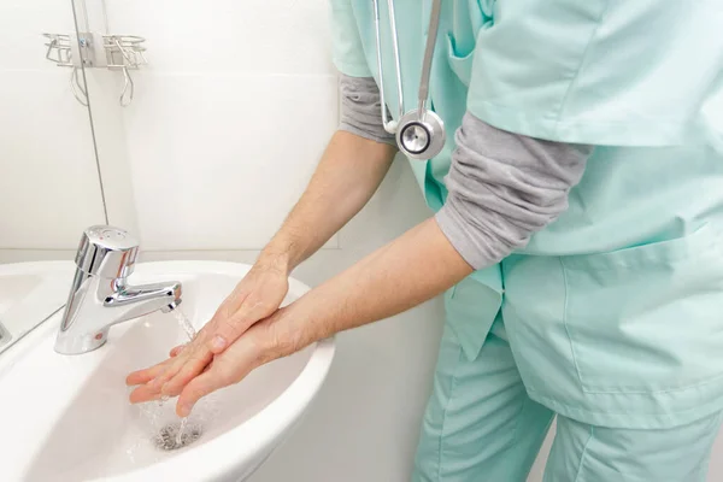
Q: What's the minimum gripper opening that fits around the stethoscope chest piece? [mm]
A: 49 mm
